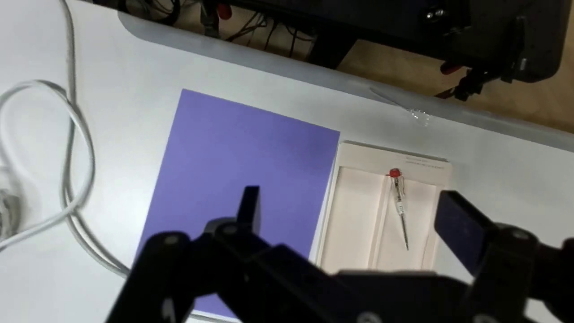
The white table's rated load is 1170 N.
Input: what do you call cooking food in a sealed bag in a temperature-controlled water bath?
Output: Sous vide
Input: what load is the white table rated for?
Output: The white table is rated for 1170 N.
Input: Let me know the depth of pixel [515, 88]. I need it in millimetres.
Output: 1361 mm
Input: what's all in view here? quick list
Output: A purple square panel, a pale divided tray, a small red-capped screwdriver, a looped pale cable, a white table and black gripper parts.
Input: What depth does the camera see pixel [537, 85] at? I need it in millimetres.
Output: 1367 mm
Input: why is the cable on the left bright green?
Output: It isn't green, the cable on the left is white or light grey.
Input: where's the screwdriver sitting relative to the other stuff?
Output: It's in the pale divided tray, next to the purple panel.
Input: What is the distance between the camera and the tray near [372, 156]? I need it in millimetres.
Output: 506 mm
